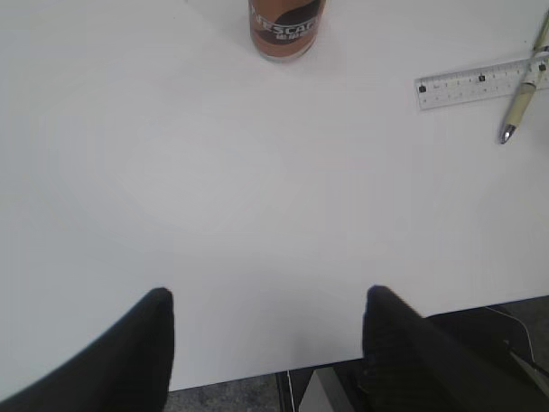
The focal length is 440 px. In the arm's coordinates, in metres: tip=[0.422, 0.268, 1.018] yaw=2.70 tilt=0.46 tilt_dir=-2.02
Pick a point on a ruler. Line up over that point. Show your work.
Ruler: pixel (499, 80)
Going straight down, the gripper lands at: (263, 267)
Offset right in the picture ≈ 0.202 m
Offset up in the picture ≈ 0.163 m
Picture right, in the arm's axes = (cos(yaw), sin(yaw)) = (cos(2.70), sin(2.70)) = (-0.904, 0.427)
Picture up, in the arm's axes = (-sin(yaw), cos(yaw)) = (-0.427, -0.904)
Move = offset right × picture right + offset up × picture up = 0.202 × (-0.904, 0.427) + 0.163 × (-0.427, -0.904) = (-0.252, -0.061) m
New position = tip + move = (0.422, 0.268) + (-0.252, -0.061) = (0.170, 0.207) m
Distance to move = √((-0.252)² + (-0.061)²) = 0.259 m
Lined up already (within 0.02 m)? 0.259 ≥ 0.02, so no
